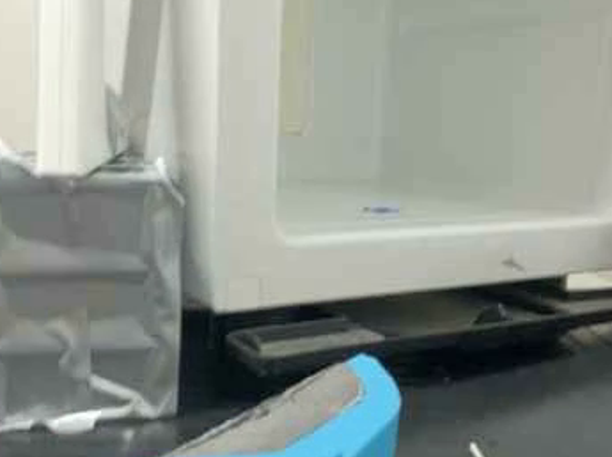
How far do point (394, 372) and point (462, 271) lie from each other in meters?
0.08

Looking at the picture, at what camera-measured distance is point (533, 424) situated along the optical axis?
0.36 meters

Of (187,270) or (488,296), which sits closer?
(187,270)

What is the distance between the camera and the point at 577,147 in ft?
1.84

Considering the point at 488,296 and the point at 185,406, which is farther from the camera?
the point at 488,296

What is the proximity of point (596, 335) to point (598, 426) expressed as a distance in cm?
15.2

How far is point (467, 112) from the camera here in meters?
0.65

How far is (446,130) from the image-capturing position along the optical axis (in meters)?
0.67

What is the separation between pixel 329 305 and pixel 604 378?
15.1cm

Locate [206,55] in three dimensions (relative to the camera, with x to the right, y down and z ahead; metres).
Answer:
(-0.047, -0.081, 0.368)

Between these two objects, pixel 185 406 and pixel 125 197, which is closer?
pixel 125 197

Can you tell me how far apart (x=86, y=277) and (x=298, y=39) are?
422mm

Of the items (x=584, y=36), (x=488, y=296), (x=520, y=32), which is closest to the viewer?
(x=488, y=296)

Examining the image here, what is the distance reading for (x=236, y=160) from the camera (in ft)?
1.22

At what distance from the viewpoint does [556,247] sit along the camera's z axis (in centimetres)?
50.2

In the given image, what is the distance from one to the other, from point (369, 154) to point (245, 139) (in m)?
0.38

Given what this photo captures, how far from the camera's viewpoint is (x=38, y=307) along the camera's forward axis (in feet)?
1.08

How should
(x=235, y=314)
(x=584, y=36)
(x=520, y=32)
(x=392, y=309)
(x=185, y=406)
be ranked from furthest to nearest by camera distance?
(x=520, y=32), (x=584, y=36), (x=392, y=309), (x=235, y=314), (x=185, y=406)

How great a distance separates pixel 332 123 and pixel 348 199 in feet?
0.54

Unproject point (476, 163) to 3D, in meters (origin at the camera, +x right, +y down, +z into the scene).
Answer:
(0.138, -0.052, 0.642)

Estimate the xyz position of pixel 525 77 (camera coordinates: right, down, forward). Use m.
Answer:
(0.164, -0.113, 0.600)

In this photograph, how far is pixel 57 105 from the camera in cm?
32.1

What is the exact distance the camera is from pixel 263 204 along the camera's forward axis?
38.2 cm
